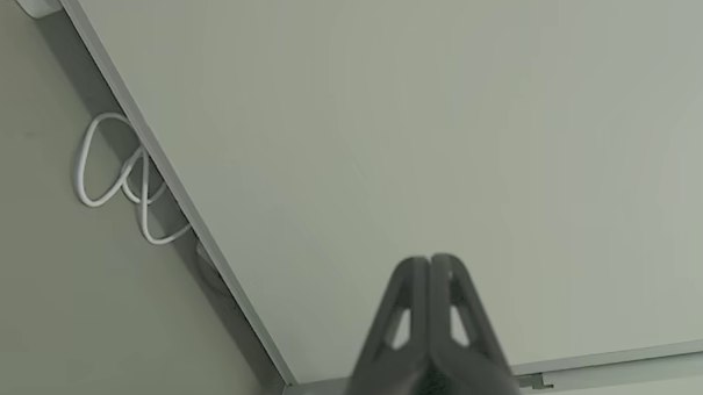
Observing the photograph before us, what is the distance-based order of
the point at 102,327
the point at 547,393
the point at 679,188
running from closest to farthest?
1. the point at 679,188
2. the point at 102,327
3. the point at 547,393

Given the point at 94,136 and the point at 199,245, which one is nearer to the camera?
the point at 94,136

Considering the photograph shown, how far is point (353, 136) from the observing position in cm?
73.1

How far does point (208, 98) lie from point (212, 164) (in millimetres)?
93

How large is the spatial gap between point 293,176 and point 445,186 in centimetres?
20.2

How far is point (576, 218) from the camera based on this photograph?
0.73 metres

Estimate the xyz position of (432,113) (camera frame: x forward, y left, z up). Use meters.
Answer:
(0.693, -0.100, 0.103)

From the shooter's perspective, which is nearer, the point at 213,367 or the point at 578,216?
the point at 578,216

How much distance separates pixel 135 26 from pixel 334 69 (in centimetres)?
23.3

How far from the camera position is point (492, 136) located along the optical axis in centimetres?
69.4

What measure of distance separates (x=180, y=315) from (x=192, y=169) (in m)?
0.23

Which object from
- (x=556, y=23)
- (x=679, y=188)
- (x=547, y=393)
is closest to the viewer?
(x=556, y=23)

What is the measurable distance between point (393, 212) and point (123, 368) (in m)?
0.40

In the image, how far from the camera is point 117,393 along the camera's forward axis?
73.9 cm

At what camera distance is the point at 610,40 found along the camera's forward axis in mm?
608

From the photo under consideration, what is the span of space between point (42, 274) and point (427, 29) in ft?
1.67

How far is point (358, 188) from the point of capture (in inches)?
30.33

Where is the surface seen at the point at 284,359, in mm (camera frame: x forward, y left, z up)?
(970, 111, -273)

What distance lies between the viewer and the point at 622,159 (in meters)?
0.68

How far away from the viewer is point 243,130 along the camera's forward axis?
0.76 metres

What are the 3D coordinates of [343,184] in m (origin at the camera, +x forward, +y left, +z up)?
(0.771, 0.008, 0.017)

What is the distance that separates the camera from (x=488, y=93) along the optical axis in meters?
0.67
